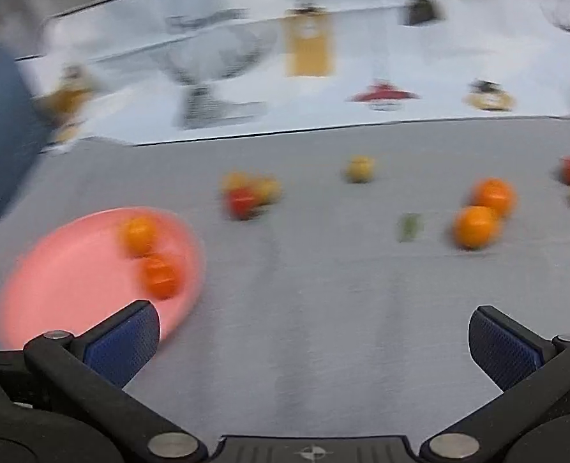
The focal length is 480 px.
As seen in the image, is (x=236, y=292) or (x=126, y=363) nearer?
(x=126, y=363)

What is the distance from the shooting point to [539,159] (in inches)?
17.96

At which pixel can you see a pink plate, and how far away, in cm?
[64,278], 43.7 cm

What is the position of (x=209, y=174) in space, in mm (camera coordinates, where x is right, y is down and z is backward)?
(-87, -65, -542)

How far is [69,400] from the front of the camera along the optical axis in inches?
2.81

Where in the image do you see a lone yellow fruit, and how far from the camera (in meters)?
(359,170), 0.477 meters

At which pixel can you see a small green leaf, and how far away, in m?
[409,227], 0.425 m

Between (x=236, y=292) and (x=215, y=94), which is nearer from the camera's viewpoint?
(x=236, y=292)

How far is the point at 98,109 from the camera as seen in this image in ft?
2.267

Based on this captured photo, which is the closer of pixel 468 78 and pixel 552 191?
pixel 552 191

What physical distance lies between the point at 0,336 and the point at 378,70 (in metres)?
0.568

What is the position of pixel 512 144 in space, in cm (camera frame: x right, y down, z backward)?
(25.3, -9.5, -48.3)

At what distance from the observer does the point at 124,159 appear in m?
0.585

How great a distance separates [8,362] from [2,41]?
76.9 cm

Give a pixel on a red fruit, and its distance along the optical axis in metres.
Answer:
(243,202), 0.469 metres

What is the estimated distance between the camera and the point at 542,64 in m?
0.564

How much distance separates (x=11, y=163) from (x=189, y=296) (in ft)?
1.207

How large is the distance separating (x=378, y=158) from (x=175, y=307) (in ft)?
0.875

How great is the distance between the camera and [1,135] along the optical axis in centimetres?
54.8

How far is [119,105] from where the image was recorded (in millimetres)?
688

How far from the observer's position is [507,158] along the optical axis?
18.37 inches
